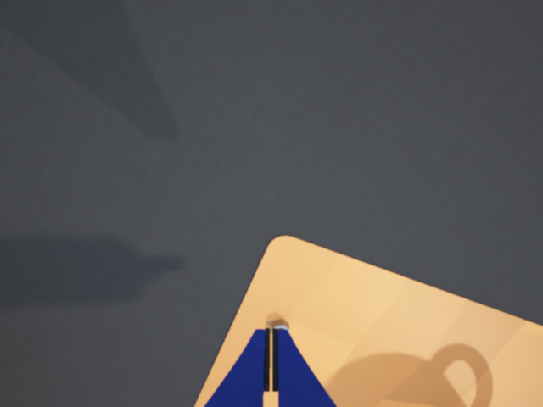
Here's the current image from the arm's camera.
**How far would I have to move to get from the surface at 338,137 to the surface at 468,31 in a straight line, in m?**
Estimated: 0.068m.

**Depth order question: does the surface at 338,137 come after the nut seen at 281,325 going away from the camera? (yes/no)**
no

**Say which is more distant from the camera: the surface at 468,31 or the surface at 528,175.**
I'd go with the surface at 528,175.

**What depth does the camera see the surface at 344,168 at, in m?**
Maybe 0.156m.

